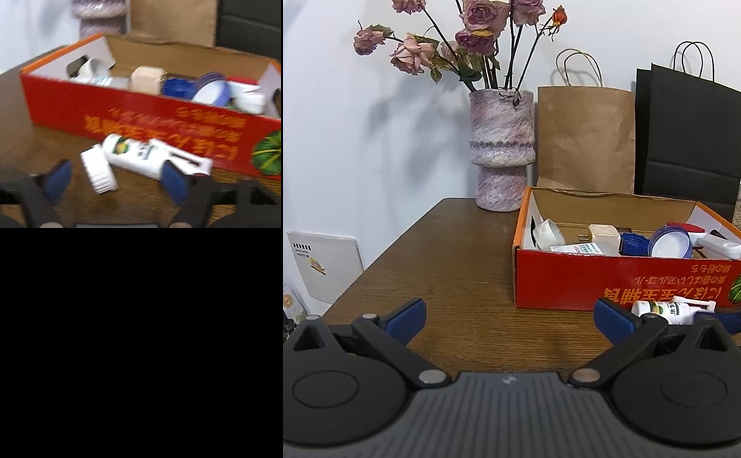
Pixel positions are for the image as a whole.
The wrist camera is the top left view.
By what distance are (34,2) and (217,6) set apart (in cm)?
56.1

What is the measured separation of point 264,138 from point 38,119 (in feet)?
0.814

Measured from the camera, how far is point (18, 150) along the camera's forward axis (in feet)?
0.697

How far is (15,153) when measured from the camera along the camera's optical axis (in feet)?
0.681

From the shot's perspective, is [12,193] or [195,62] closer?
[12,193]

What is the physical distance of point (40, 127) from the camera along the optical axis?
252 millimetres

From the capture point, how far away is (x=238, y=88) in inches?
10.06

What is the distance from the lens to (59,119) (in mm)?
236

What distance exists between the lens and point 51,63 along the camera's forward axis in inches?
10.57

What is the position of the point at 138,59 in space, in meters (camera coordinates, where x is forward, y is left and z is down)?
(0.411, 0.003, -0.104)

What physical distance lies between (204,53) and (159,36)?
0.454 ft

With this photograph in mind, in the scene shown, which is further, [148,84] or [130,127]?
[148,84]

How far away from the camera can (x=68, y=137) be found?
0.781 feet

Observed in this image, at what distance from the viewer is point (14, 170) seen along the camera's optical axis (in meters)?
0.188

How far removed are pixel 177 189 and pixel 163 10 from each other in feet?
1.401

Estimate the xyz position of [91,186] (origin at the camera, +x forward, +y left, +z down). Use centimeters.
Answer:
(18.2, 4.1, 6.4)

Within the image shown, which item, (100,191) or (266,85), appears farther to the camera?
(266,85)
